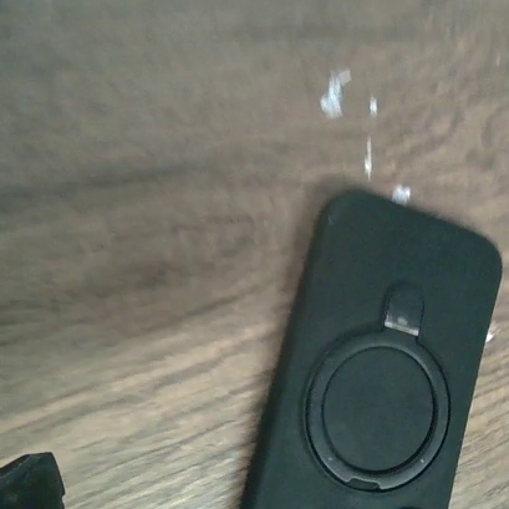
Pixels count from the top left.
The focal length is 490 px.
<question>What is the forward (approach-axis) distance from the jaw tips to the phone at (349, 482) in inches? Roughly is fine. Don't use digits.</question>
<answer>Two inches.</answer>
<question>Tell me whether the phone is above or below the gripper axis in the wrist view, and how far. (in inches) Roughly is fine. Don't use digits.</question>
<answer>Down: two inches.</answer>
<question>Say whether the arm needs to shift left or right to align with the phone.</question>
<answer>Right.</answer>
